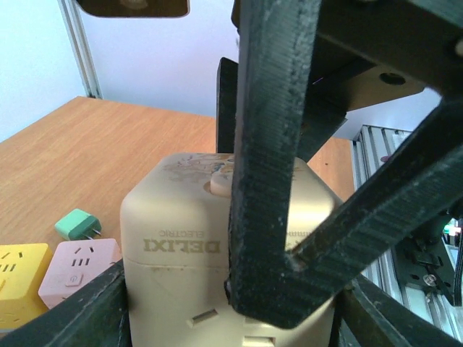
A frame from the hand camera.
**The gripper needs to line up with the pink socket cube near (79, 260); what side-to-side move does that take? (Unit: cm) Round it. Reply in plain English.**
The lateral move that lines the hand up with the pink socket cube near (79, 260) is 15 centimetres to the left.

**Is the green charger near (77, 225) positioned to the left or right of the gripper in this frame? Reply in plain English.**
Relative to the gripper, the green charger near (77, 225) is on the left.

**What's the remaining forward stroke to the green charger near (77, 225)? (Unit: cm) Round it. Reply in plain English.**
The axial distance from the jaws to the green charger near (77, 225) is 24 centimetres.

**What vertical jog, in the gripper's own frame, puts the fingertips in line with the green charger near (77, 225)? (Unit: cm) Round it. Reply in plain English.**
The up/down offset of the green charger near (77, 225) from the tool axis, in the gripper frame, is 16 centimetres down.

